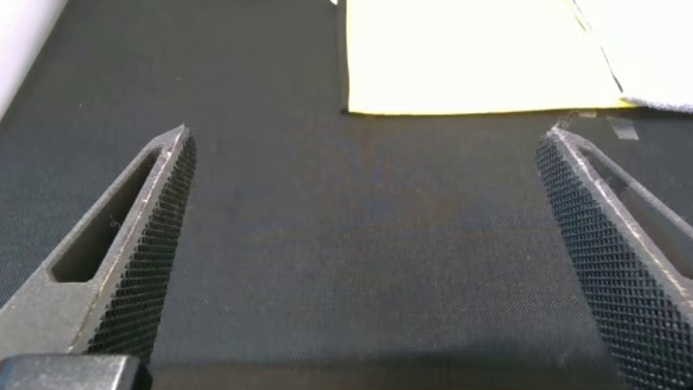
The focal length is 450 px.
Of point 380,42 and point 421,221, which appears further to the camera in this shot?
point 380,42

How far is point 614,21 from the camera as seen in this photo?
511 mm

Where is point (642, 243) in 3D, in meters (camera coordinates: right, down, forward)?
(0.058, 0.010, 0.090)

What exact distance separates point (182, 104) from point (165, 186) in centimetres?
36.5

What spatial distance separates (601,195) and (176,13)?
0.549 m

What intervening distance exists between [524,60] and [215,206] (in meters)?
0.348

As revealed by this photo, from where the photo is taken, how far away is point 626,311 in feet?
0.304

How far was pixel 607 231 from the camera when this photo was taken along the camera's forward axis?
0.098 meters

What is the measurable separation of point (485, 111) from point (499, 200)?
10.4cm

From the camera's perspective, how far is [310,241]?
1.130 feet

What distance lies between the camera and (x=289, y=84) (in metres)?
0.460

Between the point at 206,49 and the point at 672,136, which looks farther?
the point at 206,49

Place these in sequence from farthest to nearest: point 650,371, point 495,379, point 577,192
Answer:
point 495,379
point 577,192
point 650,371

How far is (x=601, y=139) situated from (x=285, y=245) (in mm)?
303

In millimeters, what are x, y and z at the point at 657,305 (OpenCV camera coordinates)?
(56, 20, 84)

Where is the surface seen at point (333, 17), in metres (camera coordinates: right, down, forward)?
(-0.016, -0.207, 0.526)

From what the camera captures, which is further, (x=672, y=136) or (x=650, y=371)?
(x=672, y=136)

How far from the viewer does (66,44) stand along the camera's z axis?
497 millimetres

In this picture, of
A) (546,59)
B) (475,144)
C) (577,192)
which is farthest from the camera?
(546,59)

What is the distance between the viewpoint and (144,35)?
50.6cm

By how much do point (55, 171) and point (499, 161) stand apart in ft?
1.278

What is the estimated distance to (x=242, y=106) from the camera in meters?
0.437

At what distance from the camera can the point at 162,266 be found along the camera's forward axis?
4.03 inches
